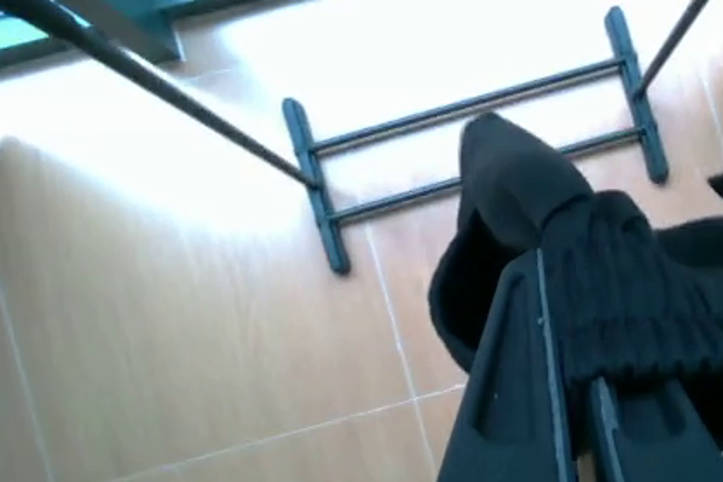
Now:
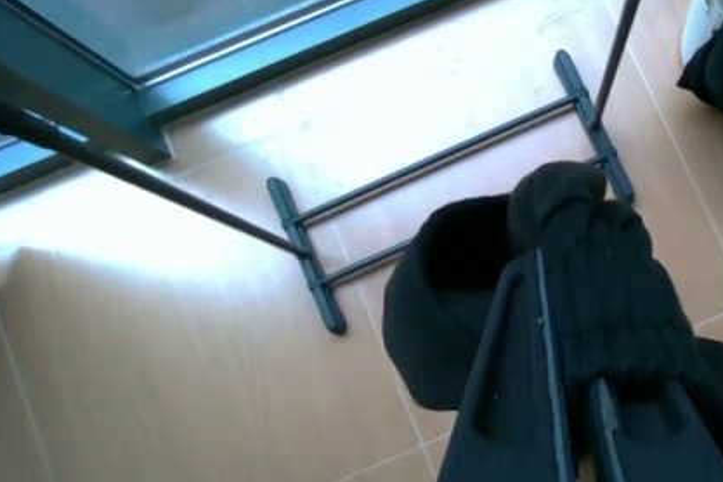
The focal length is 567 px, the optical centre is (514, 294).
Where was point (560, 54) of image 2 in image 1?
[614, 11]
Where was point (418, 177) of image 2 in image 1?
[445, 121]
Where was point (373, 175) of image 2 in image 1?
[397, 112]
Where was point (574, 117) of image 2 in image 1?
[618, 81]
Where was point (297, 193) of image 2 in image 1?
[314, 119]
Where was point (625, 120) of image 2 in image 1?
[670, 92]
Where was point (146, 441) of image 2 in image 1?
[128, 357]
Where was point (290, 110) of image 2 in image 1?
[316, 26]
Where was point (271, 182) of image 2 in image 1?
[287, 104]
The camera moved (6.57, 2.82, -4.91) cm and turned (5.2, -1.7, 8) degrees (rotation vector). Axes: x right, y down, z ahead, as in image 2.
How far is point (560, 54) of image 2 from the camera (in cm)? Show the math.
Match in image 1: (614, 11)
Lens distortion: small
Without the rotation = (614, 11) rotated by (-5.2, 1.7, -8) degrees = (591, 60)
Parallax in x = 591 − 560 = 31 px
Pixels from centre = 591 − 514 = 77 px
Depth = (focal length × move right − pixels from centre × move ahead) ÷ parallax = (567 × 6.57 − 77 × (-4.91)) ÷ 31 = (3725.19 − (-378.07)) ÷ 31 = 4103.26 ÷ 31 = 132.4 cm
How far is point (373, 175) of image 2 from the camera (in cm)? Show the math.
Match in image 1: (397, 112)
Lens distortion: small
Without the rotation = (397, 112) rotated by (-5.2, 1.7, -8) degrees = (397, 184)
Parallax in x = 397 − 373 = 24 px
Pixels from centre = 397 − 514 = -117 px
Depth = (focal length × move right − pixels from centre × move ahead) ÷ parallax = (567 × 6.57 − (-117) × (-4.91)) ÷ 24 = (3725.19 − 574.47) ÷ 24 = 3150.72 ÷ 24 = 131.3 cm
